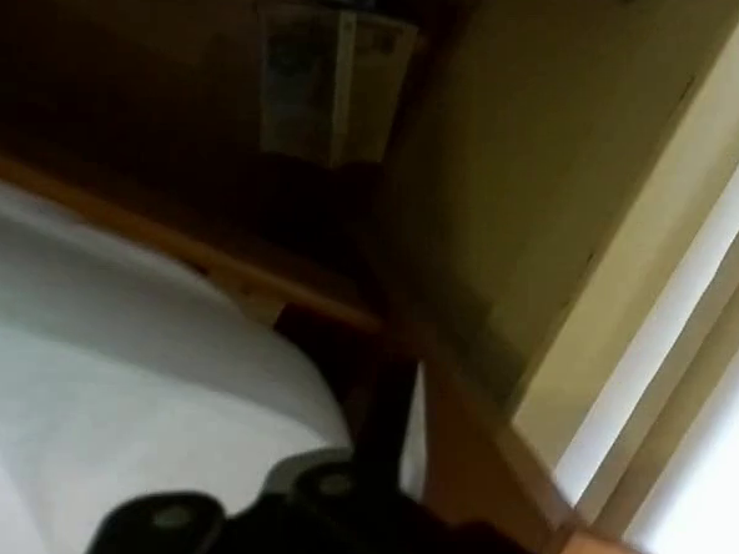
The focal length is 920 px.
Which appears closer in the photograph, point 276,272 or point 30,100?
point 276,272

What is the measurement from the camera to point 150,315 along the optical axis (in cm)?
60.1

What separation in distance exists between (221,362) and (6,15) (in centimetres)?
83.1

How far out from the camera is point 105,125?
128.0cm

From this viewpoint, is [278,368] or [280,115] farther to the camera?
[280,115]

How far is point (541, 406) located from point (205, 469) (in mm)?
224

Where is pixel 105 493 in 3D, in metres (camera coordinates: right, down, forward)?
(-0.133, 0.111, 0.495)

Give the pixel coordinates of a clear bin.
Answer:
[331, 84]

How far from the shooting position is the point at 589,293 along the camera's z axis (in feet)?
1.929

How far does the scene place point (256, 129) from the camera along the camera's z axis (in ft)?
4.325

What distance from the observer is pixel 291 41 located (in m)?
1.260

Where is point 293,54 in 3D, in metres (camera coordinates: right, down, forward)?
(-0.098, -0.301, 1.265)

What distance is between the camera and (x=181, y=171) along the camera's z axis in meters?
1.314

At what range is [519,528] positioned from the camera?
515 mm

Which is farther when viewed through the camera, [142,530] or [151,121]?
[151,121]

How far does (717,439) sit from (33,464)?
400mm

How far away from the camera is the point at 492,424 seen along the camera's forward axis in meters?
0.590

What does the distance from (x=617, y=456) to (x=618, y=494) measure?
0.99 inches
